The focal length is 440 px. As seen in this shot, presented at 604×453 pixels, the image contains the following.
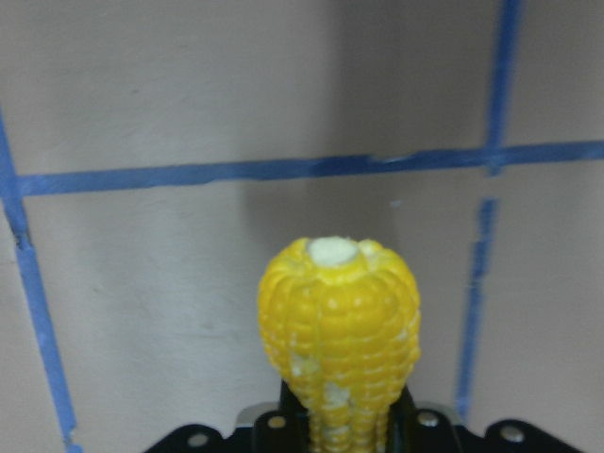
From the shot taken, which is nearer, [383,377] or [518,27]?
[383,377]

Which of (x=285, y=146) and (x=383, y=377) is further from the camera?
(x=285, y=146)

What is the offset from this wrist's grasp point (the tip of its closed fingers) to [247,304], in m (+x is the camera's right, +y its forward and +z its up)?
(-0.044, 0.081, 0.015)

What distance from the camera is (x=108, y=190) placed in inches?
8.47

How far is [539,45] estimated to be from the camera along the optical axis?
0.208 metres

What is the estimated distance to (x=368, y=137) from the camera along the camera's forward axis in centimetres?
21.7

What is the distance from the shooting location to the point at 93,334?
0.790 ft

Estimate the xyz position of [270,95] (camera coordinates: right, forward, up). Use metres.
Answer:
(-0.016, 0.206, 0.062)

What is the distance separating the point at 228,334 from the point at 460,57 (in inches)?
7.37

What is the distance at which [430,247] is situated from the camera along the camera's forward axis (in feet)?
0.788

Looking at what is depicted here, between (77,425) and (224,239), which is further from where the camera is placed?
(77,425)

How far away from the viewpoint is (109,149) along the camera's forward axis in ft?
0.685

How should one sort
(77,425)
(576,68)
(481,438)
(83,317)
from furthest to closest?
(77,425) > (83,317) > (576,68) > (481,438)

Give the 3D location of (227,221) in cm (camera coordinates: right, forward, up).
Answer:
(-3.9, 22.5, 0.4)

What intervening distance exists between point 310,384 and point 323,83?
142mm

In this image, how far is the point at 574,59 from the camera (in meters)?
0.212

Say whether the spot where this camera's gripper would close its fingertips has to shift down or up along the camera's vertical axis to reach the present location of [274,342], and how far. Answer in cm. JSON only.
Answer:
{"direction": "up", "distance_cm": 2.7}

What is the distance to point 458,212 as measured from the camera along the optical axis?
23.4cm

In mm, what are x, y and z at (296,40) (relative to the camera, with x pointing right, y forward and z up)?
(-4, 199, 86)

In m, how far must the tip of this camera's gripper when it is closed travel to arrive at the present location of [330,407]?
0.044

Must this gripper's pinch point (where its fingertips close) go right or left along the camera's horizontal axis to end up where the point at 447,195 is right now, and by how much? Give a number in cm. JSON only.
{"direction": "right", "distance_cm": 6.3}

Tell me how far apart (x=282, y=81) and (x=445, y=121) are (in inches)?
3.26

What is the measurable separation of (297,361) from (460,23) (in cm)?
17.3

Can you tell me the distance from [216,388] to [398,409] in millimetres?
163

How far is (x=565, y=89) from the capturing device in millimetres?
217

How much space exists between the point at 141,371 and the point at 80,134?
13.5 cm

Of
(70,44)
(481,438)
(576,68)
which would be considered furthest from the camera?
(576,68)
